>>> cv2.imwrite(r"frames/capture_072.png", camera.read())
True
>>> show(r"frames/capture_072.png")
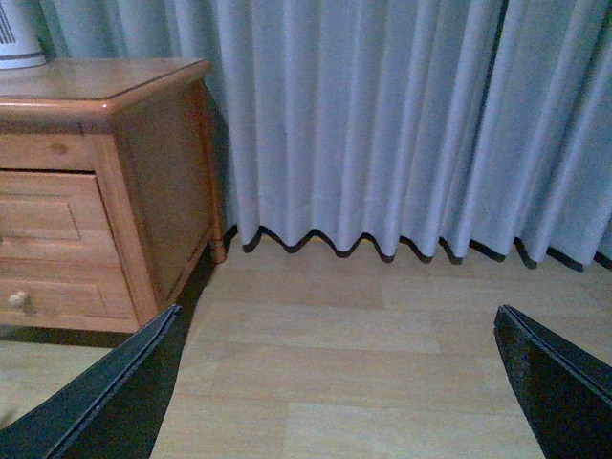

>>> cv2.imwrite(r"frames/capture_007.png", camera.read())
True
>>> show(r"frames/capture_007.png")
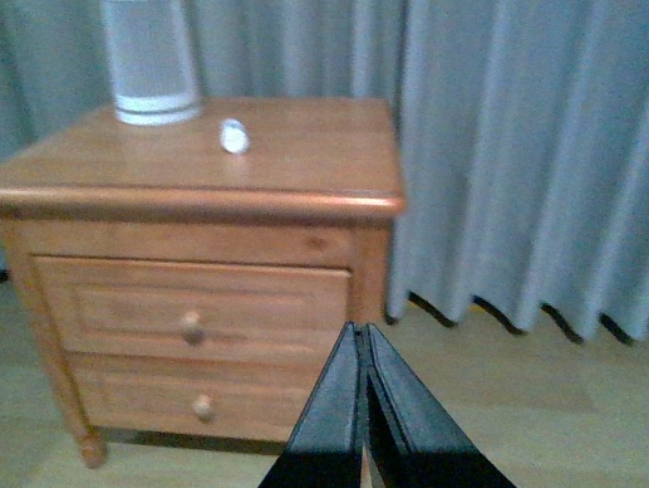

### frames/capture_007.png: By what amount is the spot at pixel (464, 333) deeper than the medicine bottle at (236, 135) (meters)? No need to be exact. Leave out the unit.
0.46

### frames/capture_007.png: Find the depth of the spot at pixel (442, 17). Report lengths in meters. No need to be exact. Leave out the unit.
0.79

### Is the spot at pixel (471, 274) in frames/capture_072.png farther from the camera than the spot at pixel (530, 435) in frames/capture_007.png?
yes

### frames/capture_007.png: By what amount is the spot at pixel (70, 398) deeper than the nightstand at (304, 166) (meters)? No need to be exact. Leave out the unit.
0.13

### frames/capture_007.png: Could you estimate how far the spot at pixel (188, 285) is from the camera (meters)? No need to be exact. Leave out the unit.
0.58

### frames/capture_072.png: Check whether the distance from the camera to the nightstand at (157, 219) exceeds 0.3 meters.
yes

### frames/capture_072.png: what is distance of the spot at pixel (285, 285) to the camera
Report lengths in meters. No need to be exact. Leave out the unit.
0.98

